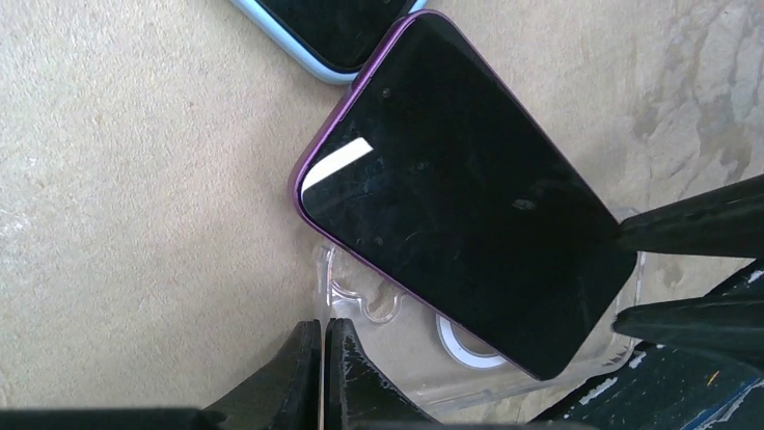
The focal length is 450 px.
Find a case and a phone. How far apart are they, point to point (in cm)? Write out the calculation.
Case: pixel (327, 75), depth ≈ 13.3 cm
Phone: pixel (437, 186), depth ≈ 13.9 cm
Offset in the image plane ≈ 4.7 cm
Depth offset = 13.9 - 13.3 = 0.6 cm
Straight-line distance = sqrt(offset in the image plane^2 + depth offset^2) = sqrt(4.7^2 + 0.6^2) = 4.7 cm
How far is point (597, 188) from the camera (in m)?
0.19
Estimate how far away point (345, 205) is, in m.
0.13
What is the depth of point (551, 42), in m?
0.17
